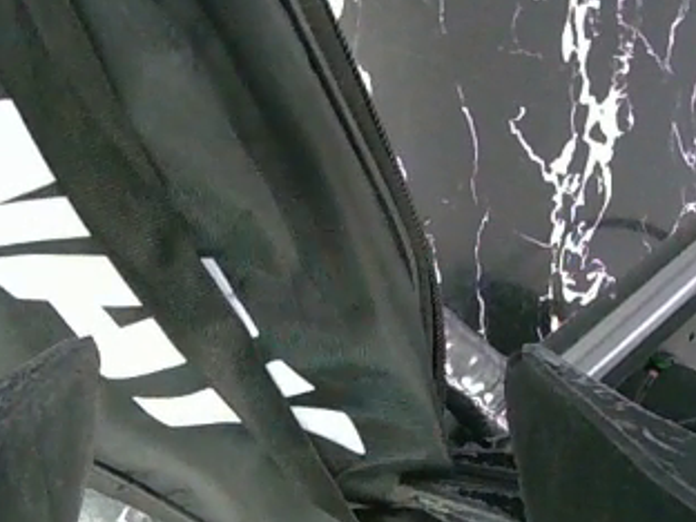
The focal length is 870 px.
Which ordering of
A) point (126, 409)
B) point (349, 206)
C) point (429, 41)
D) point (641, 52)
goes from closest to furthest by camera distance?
point (349, 206) < point (126, 409) < point (429, 41) < point (641, 52)

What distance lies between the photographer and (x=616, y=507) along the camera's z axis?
99mm

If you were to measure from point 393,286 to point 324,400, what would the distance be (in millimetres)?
42

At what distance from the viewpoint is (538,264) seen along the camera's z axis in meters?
0.414

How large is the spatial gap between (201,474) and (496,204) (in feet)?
0.609

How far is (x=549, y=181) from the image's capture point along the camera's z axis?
40.3 centimetres

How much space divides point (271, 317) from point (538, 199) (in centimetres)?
21.9

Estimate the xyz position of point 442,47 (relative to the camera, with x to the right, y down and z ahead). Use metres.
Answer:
(0.036, -0.081, 0.332)

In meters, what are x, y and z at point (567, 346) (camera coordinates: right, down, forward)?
(0.113, 0.044, 0.456)

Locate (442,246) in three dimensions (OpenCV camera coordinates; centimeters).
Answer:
(3.9, -0.6, 36.4)

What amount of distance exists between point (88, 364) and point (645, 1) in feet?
1.170

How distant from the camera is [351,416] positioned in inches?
8.96

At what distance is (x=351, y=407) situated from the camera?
22.5 cm

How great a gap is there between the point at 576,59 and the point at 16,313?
27.1 cm

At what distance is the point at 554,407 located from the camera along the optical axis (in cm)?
12.4

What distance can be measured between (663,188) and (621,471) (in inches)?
16.04

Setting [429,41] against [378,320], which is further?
[429,41]

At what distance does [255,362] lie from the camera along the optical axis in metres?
0.219

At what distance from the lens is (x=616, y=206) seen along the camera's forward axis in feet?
1.470

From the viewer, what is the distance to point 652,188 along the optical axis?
0.467 meters

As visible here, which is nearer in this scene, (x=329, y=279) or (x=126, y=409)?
(x=329, y=279)

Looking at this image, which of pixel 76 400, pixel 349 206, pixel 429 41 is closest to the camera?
pixel 76 400

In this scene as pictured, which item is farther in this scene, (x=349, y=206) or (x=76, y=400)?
(x=349, y=206)
